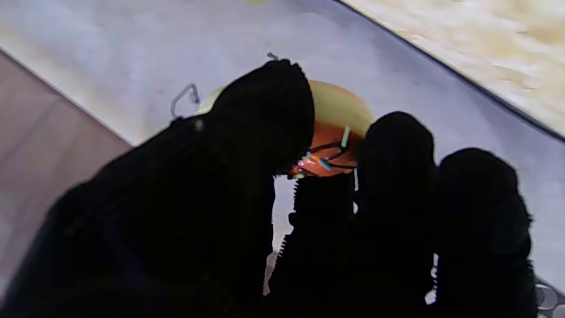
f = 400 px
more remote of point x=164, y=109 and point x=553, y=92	point x=164, y=109
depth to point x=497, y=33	388 millimetres
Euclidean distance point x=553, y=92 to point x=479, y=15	113 millimetres
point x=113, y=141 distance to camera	515 millimetres
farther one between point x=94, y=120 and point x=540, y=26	point x=94, y=120
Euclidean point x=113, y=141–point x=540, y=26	479 millimetres
